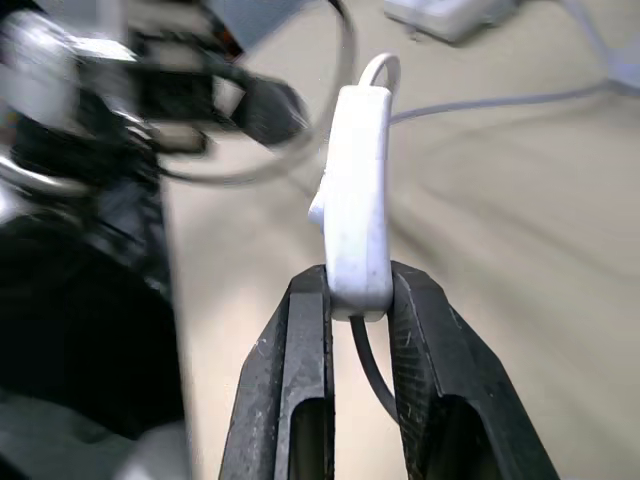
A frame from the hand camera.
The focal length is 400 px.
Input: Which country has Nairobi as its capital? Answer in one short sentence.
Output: Nairobi is the capital of Kenya.
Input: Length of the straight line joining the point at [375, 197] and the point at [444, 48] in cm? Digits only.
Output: 35.3
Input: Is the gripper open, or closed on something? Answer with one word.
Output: Closed
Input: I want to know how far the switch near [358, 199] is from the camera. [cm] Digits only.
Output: 9.2
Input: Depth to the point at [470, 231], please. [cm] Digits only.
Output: 24.3
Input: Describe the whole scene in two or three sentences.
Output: Two black gripper fingers hold a white piece with a cord at each end over a plain beige tabletop. A pale cord runs across the table towards white objects at the upper right. On the left, past the table edge, there is blurry dark and metallic equipment and a large black shape.
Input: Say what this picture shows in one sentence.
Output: A black two-fingered gripper holds a small white device with a cord at each end above a beige surface.
